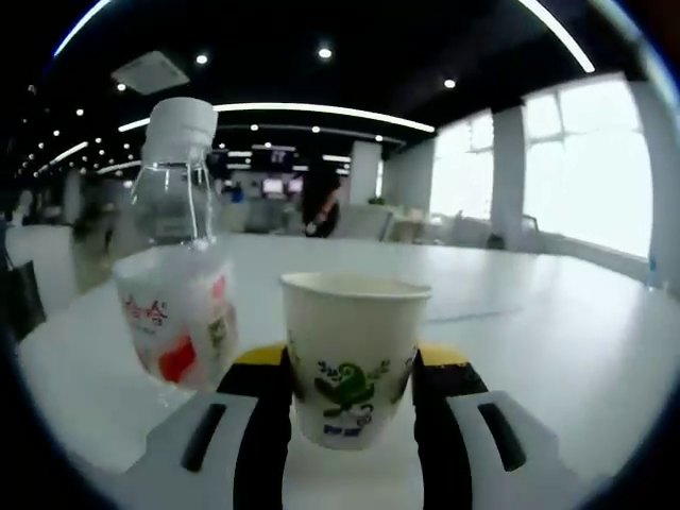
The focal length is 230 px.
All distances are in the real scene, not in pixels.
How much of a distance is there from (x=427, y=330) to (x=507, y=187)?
9.686ft

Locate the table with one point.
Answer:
[554, 351]

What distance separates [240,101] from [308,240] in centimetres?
419.1

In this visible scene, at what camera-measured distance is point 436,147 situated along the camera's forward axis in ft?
12.99

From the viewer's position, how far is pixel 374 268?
1.659 feet

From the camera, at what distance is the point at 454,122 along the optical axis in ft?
10.84

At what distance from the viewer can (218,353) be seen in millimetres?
75

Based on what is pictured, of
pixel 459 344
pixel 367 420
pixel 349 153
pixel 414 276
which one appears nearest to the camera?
pixel 367 420

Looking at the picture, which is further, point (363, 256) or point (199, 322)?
point (363, 256)

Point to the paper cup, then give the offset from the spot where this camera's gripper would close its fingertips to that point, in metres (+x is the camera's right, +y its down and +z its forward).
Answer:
(354, 356), offset (0.004, -0.014, -0.054)

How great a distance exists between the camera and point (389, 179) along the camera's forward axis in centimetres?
592.7

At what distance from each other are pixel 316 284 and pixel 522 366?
229 millimetres

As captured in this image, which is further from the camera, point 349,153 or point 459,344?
point 349,153

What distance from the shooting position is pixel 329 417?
76mm

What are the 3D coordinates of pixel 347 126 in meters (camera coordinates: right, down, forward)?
(-0.019, -2.759, 4.572)

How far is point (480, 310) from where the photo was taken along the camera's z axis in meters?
0.30

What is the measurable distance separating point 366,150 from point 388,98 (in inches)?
78.64

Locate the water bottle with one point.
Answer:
(179, 287)

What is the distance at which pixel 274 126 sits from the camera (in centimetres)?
434.2

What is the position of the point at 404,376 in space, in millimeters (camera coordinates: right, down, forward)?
(22, 52, 79)
